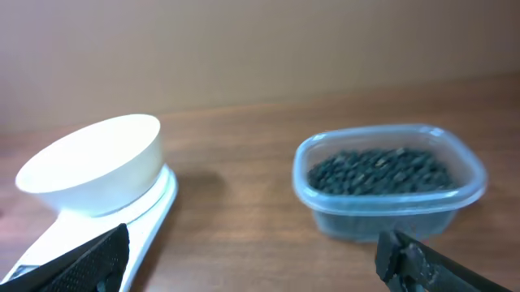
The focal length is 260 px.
The separation between the fingertips and the beads located at (378, 172) measures 22.4 cm.
The side offset from the fingertips to the bowl located at (89, 165) works out to 25.1 cm to the left.
To be level with the bowl located at (89, 165), the gripper must still advance 26.7 cm.
